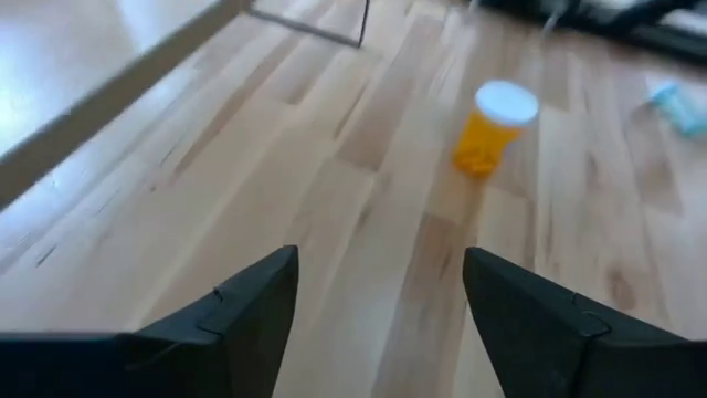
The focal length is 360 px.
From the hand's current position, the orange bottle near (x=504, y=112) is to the right.
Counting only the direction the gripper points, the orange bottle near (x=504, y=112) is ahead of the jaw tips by 17 centimeters.
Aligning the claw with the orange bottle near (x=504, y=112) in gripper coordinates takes 10 centimeters right and 3 centimeters up.
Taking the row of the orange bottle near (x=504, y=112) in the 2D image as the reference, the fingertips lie below it.
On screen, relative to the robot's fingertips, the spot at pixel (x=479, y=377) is lower.
